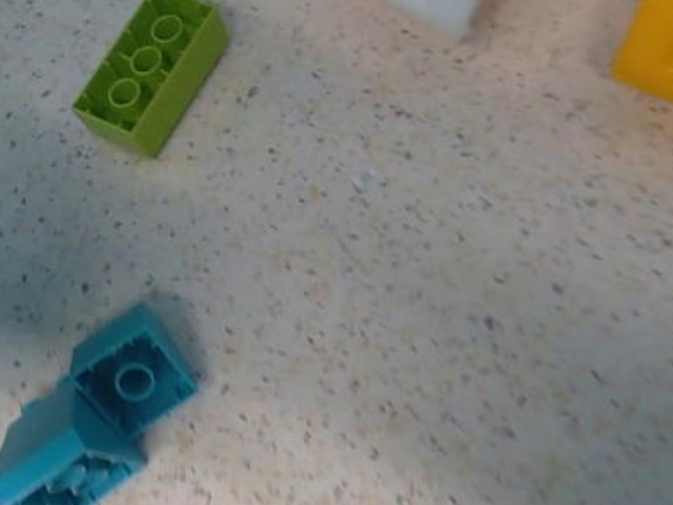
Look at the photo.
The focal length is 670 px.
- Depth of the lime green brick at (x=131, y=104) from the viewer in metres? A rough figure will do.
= 0.26
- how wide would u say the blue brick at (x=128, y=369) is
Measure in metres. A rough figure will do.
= 0.03
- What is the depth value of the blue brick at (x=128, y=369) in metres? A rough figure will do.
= 0.23
